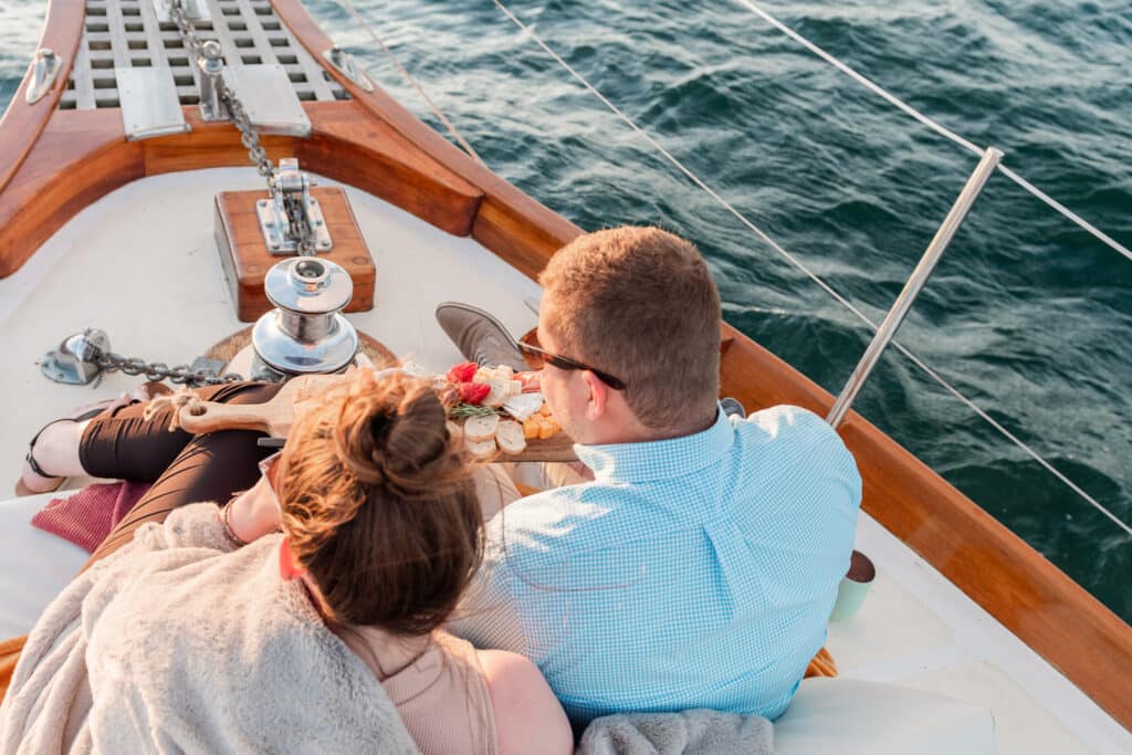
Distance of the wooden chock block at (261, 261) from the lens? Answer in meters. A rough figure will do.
2.20
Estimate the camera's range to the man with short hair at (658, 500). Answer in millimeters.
1432
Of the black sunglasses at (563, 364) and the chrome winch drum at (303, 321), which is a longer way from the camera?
chrome winch drum
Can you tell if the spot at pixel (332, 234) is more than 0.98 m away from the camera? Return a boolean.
True
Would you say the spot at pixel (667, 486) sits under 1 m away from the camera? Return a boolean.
False
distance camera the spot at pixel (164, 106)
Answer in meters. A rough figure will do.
2.49
